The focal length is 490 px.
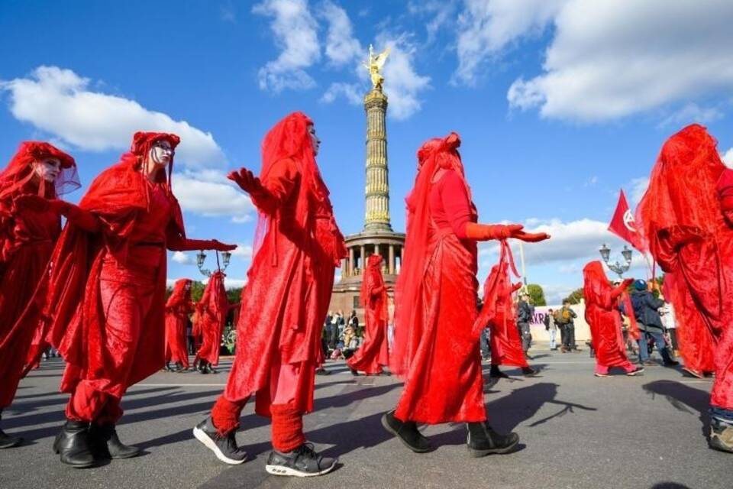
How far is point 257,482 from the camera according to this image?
2.59m

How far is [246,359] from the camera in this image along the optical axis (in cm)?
296

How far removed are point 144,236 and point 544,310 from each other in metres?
28.7

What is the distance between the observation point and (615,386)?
659 centimetres

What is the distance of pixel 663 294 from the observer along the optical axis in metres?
4.04

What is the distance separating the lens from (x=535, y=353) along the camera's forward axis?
1780cm

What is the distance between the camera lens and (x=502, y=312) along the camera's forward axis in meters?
7.54

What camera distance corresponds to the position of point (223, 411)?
2.93 meters

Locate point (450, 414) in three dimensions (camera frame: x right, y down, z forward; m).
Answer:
(0.53, 1.07, 3.07)

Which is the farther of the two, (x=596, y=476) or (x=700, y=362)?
(x=700, y=362)

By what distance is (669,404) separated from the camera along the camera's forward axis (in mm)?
4969

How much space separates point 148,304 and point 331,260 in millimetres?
1373

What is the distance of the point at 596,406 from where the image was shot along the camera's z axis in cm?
492

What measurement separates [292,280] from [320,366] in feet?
26.9

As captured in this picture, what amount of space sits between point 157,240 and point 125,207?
1.18 feet

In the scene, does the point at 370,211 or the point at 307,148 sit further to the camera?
the point at 370,211

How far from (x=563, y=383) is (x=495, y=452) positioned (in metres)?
4.51

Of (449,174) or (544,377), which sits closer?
(449,174)

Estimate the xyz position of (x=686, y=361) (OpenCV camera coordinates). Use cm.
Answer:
(239, 88, 364)

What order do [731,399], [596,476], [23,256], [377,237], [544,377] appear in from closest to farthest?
[596,476]
[731,399]
[23,256]
[544,377]
[377,237]

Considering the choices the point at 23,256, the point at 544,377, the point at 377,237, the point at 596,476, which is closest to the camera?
the point at 596,476

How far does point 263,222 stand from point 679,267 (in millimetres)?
2999

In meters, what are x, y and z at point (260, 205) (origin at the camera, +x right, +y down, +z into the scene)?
(-0.60, -0.22, 2.77)
